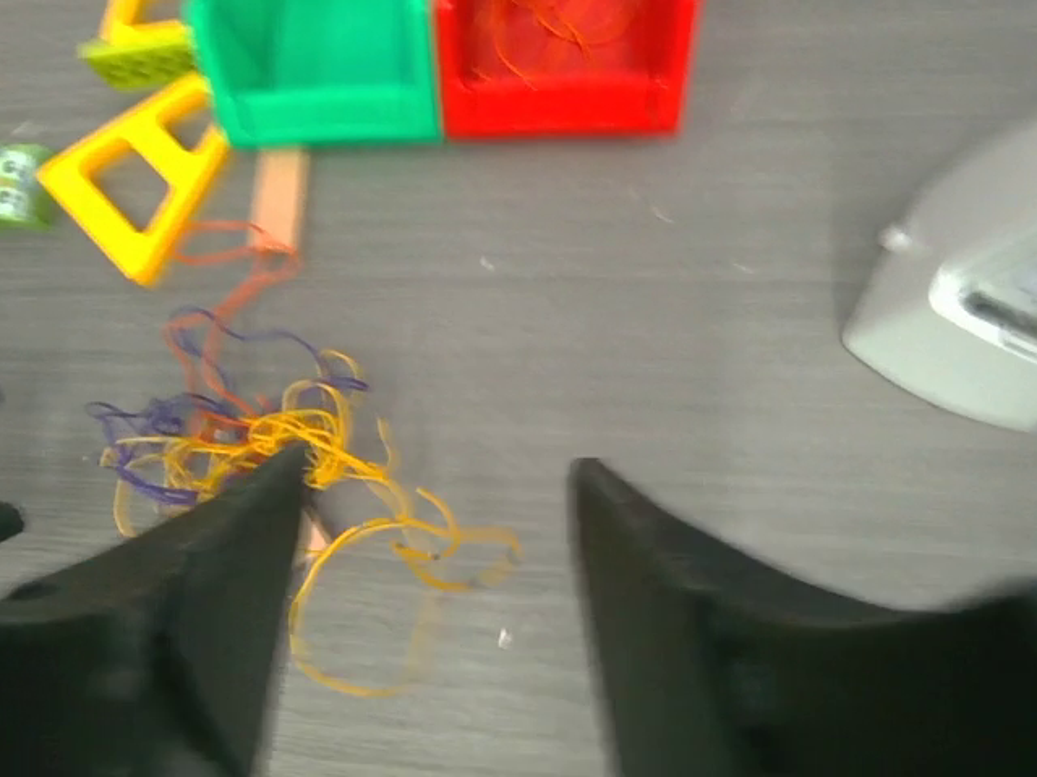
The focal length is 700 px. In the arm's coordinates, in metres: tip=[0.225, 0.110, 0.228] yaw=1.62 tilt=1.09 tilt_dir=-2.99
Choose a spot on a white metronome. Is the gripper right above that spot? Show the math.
White metronome: at (994, 319)
Spot straight below the gripper: (522, 506)
Gap right in the picture ~ 0.192 m
Gap up in the picture ~ 0.071 m
Picture right, in the arm's axes = (cos(yaw), sin(yaw)) = (cos(1.62), sin(1.62)) = (-0.049, 0.999)
Picture up, in the arm's axes = (-sin(yaw), cos(yaw)) = (-0.999, -0.049)
Move = gap right * picture right + gap up * picture up = 0.192 * (-0.049, 0.999) + 0.071 * (-0.999, -0.049) = (-0.080, 0.188) m
Goal = tip + move = (0.225, 0.110) + (-0.080, 0.188) = (0.145, 0.298) m
Length of the move = sqrt((-0.080)**2 + 0.188**2) = 0.204 m
Lined up (within 0.02 m)? 0.204 >= 0.02, so no
